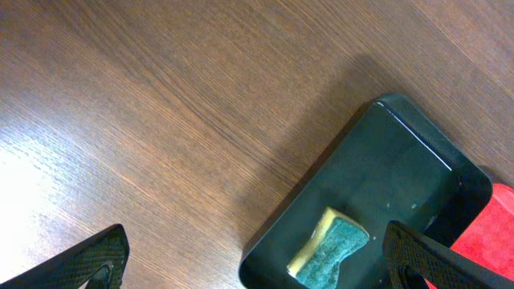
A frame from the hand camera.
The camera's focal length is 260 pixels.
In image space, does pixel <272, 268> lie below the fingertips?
Yes.
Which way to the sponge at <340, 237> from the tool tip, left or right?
Confirmed: right.
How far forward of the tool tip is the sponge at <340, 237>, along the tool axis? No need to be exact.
Close to 15 cm.
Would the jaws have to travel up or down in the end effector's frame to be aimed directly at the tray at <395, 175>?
Go down.
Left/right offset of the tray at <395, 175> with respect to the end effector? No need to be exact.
Around 17 cm right.
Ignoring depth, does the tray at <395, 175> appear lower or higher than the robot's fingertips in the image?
The tray at <395, 175> is higher in the image.
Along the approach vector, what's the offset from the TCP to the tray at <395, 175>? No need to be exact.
21 cm in the pointing direction.
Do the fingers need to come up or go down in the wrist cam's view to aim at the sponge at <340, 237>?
The gripper should go down.
